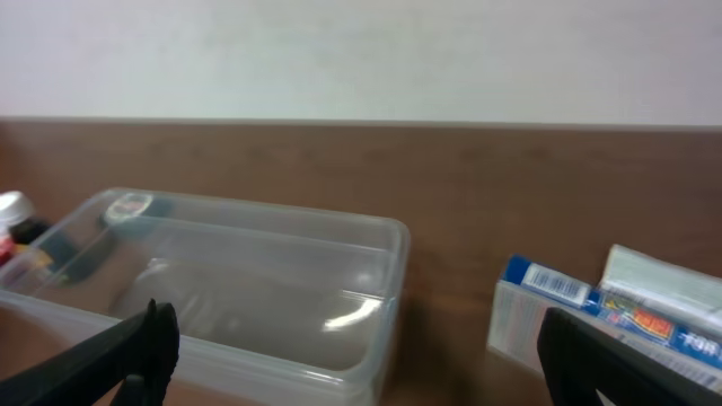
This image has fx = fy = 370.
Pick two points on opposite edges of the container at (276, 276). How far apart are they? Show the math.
Real size: about 15.1 cm
Edge pixels: (189, 380), (211, 199)
Size in the image = sqrt((211 - 189)^2 + (380 - 199)^2) = 182 px
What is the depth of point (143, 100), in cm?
69.1
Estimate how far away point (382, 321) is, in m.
0.222
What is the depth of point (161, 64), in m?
0.626
